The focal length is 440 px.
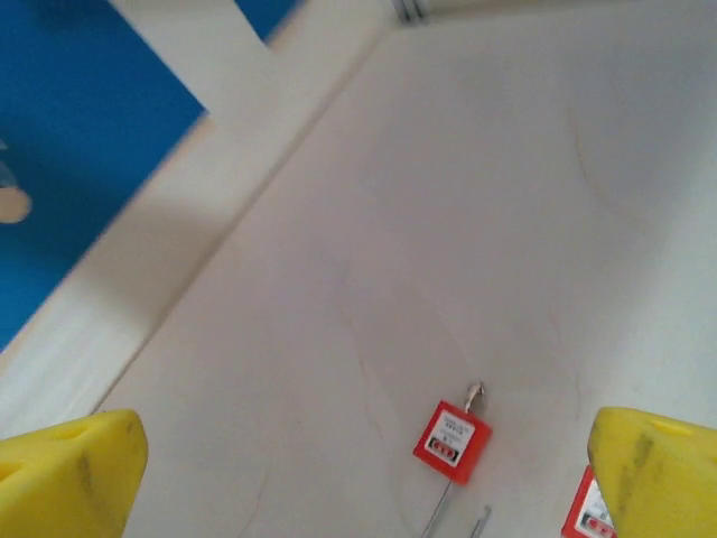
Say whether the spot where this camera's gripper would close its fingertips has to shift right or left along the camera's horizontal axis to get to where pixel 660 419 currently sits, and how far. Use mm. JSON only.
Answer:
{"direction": "right", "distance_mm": 56}

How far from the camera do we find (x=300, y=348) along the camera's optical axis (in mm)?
446

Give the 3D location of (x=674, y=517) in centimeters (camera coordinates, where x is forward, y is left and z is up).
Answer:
(7.0, -5.0, -4.0)

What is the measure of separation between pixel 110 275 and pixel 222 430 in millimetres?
239

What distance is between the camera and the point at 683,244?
1.075ft

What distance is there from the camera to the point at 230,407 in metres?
0.445

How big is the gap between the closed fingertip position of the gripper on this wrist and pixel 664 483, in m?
0.053

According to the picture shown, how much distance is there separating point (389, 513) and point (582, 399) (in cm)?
16.0

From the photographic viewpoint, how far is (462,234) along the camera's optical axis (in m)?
0.429

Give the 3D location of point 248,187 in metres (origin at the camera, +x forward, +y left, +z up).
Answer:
(0.628, 0.158, 0.115)

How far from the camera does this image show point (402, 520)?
1.030 ft

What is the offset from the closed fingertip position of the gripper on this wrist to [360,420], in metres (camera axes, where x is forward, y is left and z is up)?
(0.279, 0.001, -0.094)

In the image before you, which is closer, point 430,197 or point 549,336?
point 549,336

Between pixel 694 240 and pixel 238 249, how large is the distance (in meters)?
0.487

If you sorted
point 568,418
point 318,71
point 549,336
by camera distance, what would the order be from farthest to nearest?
point 318,71 → point 549,336 → point 568,418

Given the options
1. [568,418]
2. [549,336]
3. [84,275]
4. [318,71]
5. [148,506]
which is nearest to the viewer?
[568,418]

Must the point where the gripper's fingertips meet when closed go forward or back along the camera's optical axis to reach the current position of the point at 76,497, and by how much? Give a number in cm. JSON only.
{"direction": "back", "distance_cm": 2.0}

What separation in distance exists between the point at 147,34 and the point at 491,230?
43.3 cm

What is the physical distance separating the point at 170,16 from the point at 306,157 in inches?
9.14

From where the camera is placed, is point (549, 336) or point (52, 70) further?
point (52, 70)

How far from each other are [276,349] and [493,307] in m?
0.224

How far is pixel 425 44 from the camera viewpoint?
654 millimetres

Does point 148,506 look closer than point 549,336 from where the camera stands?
No

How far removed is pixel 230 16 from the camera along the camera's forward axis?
0.550 metres

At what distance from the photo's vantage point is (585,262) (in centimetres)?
35.6

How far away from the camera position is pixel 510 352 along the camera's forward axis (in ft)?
1.130

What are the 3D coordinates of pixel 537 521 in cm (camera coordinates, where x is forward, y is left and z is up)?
(27.7, -11.3, -16.1)
